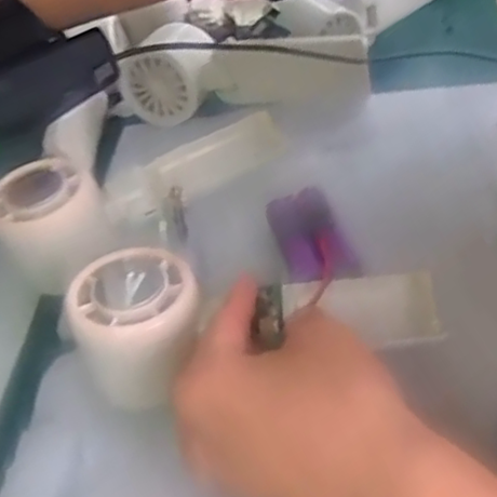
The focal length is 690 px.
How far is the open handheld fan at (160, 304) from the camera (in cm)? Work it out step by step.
Opposite edges: (81, 356), (427, 273)
Actual size ≈ 16.6 cm
Size in the image = √((427 − 81)² + (356 − 273)²) = 356 px
Depth = focal length × actual size / size in the image = 690 × 16.6 / 356 = 32.2 cm
